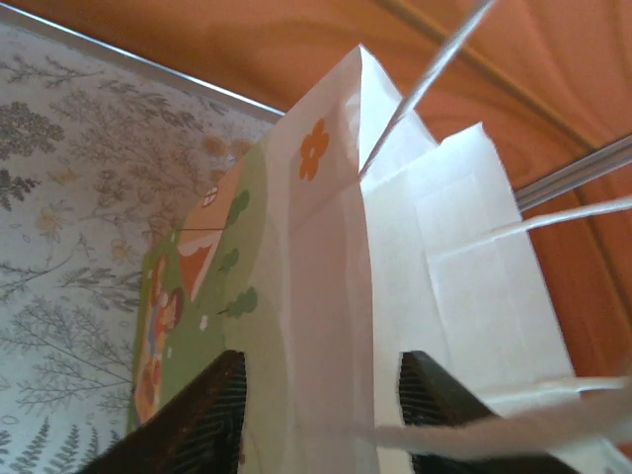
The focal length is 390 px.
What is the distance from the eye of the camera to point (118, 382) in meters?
0.291

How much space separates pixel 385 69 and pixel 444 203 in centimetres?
34.8

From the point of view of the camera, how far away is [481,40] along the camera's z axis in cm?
48.3

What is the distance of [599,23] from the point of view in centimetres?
47.4

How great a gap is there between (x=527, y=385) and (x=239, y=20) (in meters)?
0.433

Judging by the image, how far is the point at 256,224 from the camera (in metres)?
0.186

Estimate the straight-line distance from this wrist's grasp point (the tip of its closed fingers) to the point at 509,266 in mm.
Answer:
143

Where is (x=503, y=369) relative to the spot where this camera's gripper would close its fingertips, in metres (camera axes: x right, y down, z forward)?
(0.088, 0.031, 0.088)

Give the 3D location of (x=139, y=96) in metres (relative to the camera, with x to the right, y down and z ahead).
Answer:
(-0.184, -0.145, 0.399)

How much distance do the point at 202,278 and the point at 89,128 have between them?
0.754 ft

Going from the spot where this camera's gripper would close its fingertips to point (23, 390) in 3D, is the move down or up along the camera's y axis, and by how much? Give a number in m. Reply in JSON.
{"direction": "down", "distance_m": 0.071}

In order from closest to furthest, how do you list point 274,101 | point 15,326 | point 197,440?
point 197,440 → point 15,326 → point 274,101

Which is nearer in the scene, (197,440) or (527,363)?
(197,440)

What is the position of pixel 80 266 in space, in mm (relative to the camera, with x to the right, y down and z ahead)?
(-189, 24, 306)

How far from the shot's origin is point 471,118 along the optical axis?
61.5 centimetres

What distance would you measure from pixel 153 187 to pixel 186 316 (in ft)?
0.603

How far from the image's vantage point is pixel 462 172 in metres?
0.218

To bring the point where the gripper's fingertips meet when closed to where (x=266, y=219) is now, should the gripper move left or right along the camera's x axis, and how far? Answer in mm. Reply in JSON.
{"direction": "left", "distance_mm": 25}

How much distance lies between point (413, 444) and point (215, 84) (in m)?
0.493

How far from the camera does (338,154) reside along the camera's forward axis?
0.465 ft

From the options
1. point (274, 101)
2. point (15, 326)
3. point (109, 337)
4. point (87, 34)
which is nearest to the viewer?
point (15, 326)

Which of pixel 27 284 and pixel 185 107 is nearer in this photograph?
pixel 27 284

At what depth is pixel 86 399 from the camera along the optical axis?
0.902ft

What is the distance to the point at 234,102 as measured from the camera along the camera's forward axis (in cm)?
48.1

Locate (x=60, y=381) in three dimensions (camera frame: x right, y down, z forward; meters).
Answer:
(-0.181, 0.103, 0.270)

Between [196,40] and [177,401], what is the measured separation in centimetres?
46.2

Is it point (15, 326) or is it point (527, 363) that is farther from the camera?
point (15, 326)
